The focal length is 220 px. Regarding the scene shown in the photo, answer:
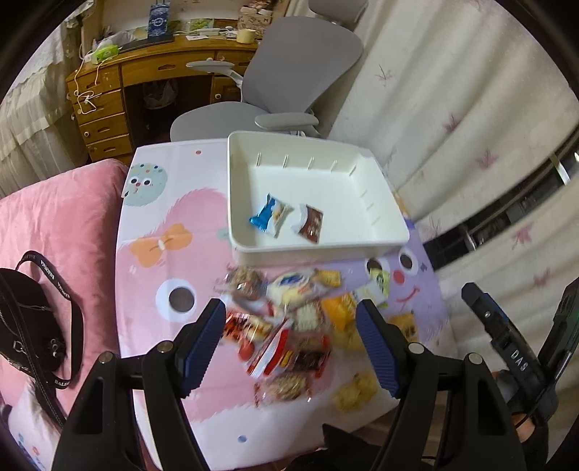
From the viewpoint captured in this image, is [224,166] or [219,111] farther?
[219,111]

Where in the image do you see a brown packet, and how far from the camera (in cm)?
(309, 223), 45.0 cm

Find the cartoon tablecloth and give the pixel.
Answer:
[163,236]

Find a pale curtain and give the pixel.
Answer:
(452, 108)

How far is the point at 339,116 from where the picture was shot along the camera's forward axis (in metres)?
0.648

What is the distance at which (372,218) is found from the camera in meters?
0.490

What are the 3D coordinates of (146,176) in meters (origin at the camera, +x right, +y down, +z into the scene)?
(-0.305, -0.147, 0.394)

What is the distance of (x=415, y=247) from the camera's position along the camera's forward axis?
519 mm

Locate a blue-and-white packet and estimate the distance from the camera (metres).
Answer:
[270, 216], 0.420 metres

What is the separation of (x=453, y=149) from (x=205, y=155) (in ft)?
1.870

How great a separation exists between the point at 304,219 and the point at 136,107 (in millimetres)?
1347

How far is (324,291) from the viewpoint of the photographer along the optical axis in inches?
14.10

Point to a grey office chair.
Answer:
[289, 73]

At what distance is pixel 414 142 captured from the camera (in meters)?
0.481

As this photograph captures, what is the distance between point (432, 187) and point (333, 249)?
0.340m

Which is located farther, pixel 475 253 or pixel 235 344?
pixel 475 253

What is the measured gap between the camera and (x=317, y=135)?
772 millimetres

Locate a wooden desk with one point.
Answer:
[108,108]

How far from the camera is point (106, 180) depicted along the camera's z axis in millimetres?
484

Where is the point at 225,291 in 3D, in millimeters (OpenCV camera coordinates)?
(-100, 73, 341)

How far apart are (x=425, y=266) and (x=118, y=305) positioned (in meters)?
0.670

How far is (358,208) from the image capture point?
1.674 feet

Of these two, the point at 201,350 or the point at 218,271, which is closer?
the point at 201,350
